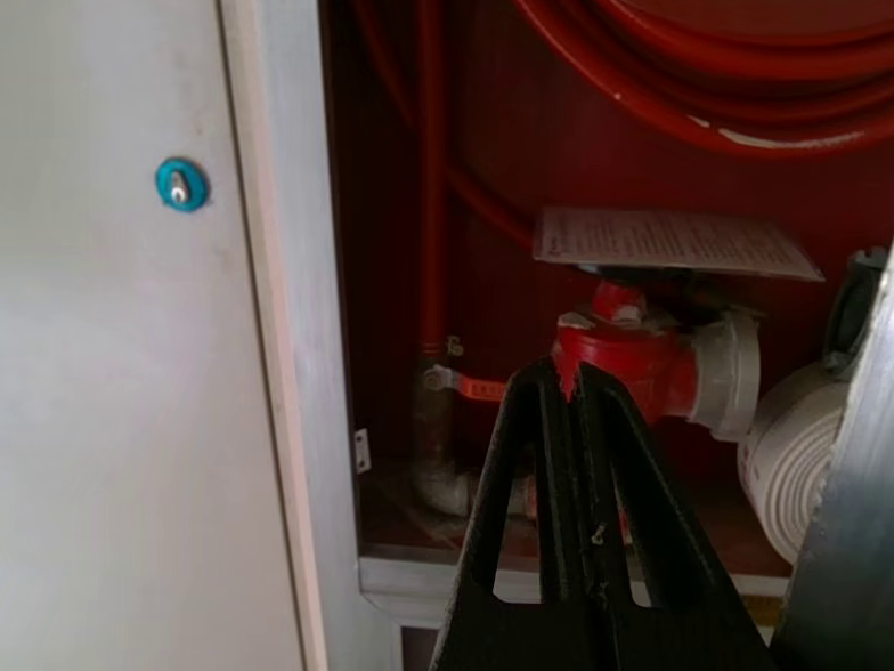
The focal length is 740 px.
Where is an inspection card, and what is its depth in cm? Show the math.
Location: (669, 241)
Edge pixels: (536, 231), (801, 250)
Size in pixels = sqrt((801 - 536)^2 + (250 - 231)^2) = 266 px
True size ≈ 18.6 cm
Depth = focal length * true size / size in pixels = 740 * 18.6 / 266 = 51.7 cm
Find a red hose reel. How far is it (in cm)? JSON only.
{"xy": [739, 71], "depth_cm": 45.7}
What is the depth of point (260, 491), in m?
0.85
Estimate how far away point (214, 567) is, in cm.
90.8
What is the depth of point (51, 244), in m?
0.71
